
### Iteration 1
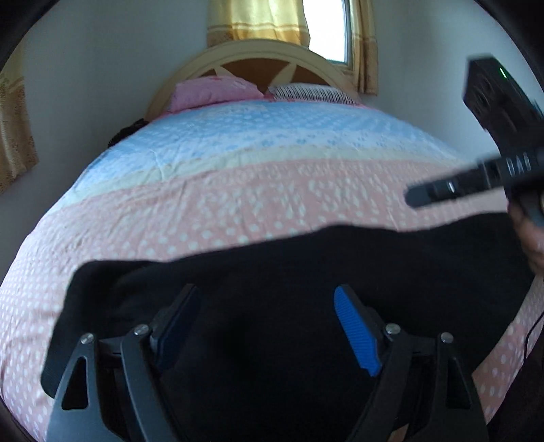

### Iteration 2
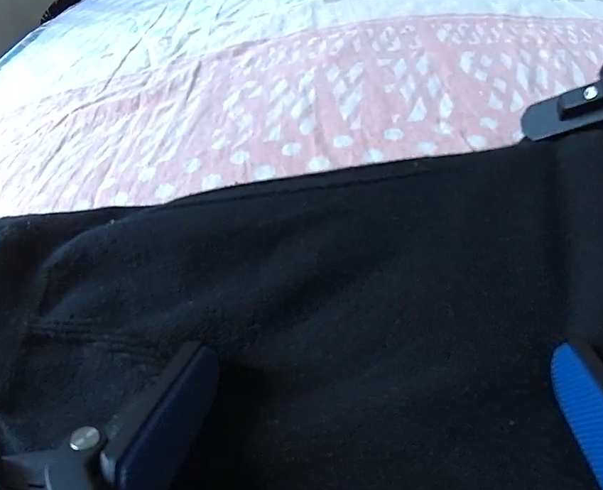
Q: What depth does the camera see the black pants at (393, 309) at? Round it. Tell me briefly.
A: About 0.11 m.
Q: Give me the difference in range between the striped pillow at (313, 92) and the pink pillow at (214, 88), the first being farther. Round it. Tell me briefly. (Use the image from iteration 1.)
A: About 0.18 m.
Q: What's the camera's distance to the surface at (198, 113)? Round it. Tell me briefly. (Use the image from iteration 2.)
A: About 0.25 m from the camera.
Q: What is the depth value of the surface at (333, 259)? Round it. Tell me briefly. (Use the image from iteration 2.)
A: Its depth is about 0.13 m.
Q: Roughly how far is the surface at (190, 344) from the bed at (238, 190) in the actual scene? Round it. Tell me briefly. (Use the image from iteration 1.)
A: Roughly 0.20 m in a straight line.
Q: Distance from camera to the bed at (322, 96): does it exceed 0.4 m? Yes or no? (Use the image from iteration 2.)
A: No.
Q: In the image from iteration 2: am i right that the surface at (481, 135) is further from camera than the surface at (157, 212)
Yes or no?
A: Yes.
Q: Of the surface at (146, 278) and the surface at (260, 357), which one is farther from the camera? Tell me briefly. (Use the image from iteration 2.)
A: The more distant is the surface at (146, 278).
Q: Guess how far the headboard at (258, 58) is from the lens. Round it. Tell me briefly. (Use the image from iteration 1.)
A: I'd say 1.24 m.
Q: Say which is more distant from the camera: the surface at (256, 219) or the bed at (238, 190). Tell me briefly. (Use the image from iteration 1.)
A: The farther one is the bed at (238, 190).
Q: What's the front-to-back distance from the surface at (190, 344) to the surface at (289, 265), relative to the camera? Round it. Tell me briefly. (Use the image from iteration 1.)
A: Around 0.04 m deeper.
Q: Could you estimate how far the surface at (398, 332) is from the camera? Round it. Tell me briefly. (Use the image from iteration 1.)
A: Roughly 0.07 m.
